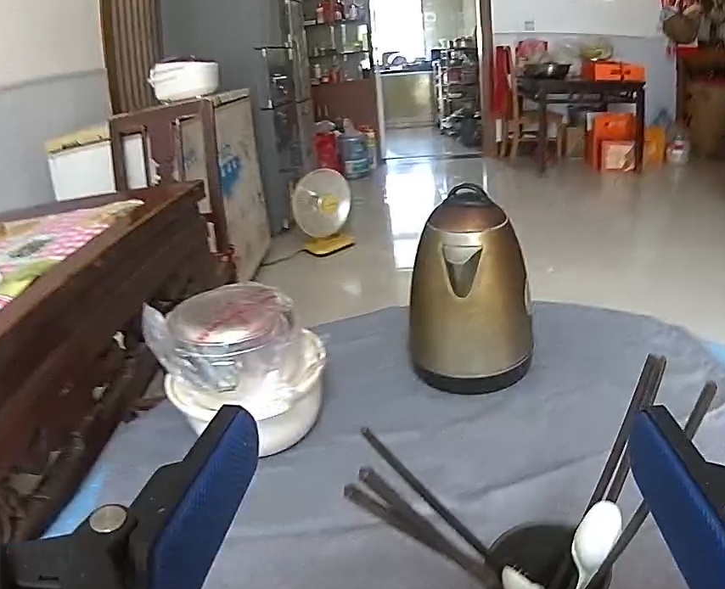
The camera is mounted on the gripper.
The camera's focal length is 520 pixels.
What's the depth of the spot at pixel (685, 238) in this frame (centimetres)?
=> The z-distance from the camera to the spot at pixel (685, 238) is 235.6 cm.
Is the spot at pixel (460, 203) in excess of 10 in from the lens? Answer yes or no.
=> Yes
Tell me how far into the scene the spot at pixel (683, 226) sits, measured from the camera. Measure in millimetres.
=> The camera sees the spot at pixel (683, 226) at a depth of 2510 mm.
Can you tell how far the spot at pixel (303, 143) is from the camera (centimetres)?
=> The spot at pixel (303, 143) appears at a camera distance of 349.5 cm.
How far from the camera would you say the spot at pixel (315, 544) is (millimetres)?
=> The spot at pixel (315, 544) sits 428 mm from the camera.
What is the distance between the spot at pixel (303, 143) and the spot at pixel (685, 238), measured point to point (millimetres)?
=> The 3D distance between the spot at pixel (303, 143) and the spot at pixel (685, 238) comes to 2513 mm.
